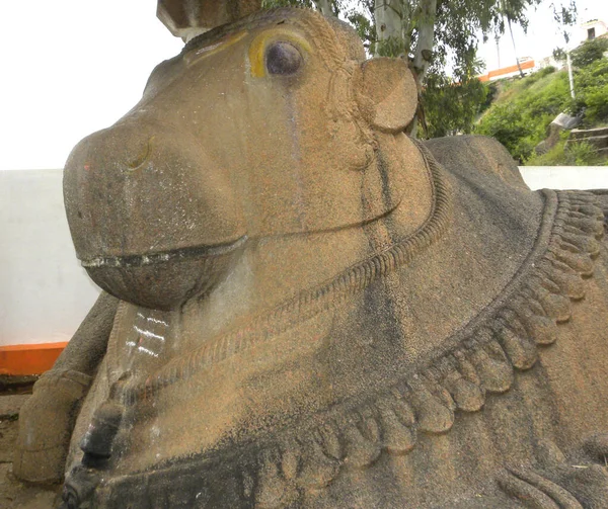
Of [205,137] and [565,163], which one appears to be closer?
[205,137]

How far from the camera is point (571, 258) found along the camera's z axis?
1.26 meters

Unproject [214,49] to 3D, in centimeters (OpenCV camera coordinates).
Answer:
(-20, -47, 125)

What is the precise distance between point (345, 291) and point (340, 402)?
231 mm

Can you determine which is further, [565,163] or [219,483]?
[565,163]

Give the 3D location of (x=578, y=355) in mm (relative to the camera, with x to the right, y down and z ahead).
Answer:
(583, 216, 1169)

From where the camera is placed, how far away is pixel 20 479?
148cm

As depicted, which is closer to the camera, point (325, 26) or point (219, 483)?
point (219, 483)

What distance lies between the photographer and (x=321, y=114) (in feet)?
3.90

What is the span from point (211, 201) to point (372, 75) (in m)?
0.50

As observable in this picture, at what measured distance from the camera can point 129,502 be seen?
1.01 meters

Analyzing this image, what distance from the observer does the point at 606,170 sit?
4.91 metres

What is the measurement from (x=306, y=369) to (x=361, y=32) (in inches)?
264

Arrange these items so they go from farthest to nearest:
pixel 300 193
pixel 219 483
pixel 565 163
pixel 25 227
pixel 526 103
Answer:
pixel 526 103 > pixel 565 163 > pixel 25 227 > pixel 300 193 > pixel 219 483

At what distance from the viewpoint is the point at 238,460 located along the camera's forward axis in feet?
3.28

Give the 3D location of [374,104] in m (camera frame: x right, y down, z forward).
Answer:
(0.16, -0.34, 1.26)

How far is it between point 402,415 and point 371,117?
654 mm

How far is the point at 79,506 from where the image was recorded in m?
1.06

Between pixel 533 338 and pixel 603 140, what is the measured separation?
551 inches

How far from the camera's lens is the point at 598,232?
135 cm

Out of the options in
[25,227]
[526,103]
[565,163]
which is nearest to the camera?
[25,227]

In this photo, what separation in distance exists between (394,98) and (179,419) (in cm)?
86

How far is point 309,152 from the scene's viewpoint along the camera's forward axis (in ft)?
3.87
